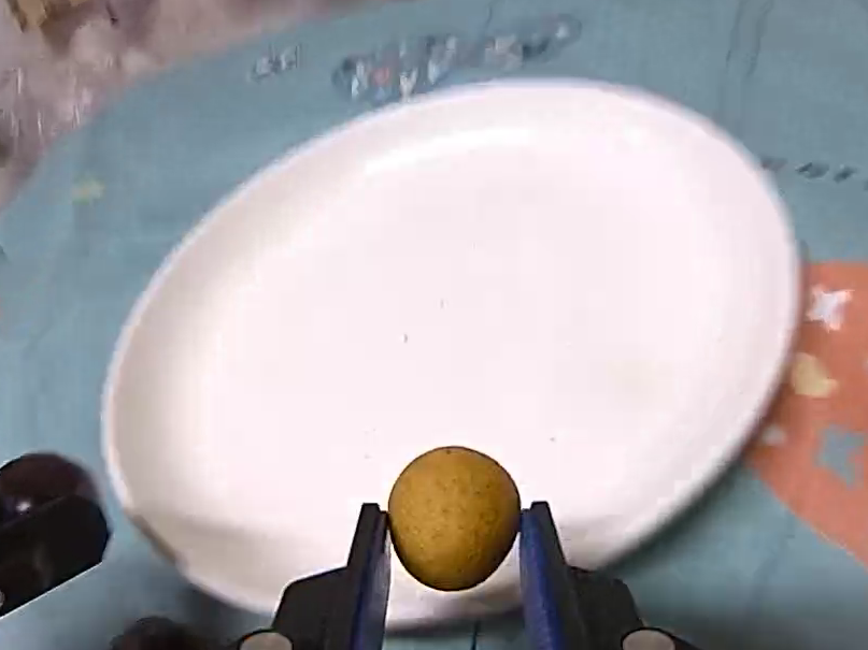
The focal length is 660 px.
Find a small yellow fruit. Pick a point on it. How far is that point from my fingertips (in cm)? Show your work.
Where the fingertips would meet: at (464, 539), depth ≈ 12.9 cm
Small yellow fruit: at (453, 532), depth ≈ 11.6 cm
Ahead = object depth - fingertip depth = 11.6 - 12.9 = -1.3 cm
Right of the fingertips ≈ -0.2 cm
Down from the fingertips ≈ -0.5 cm
Distance = √(ahead² + right² + down²) = √((-1.3)² + (-0.2)² + (-0.5)²) = 1.4 cm
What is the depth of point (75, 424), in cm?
27.8
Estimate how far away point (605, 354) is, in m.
0.216
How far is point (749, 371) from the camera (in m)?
0.167
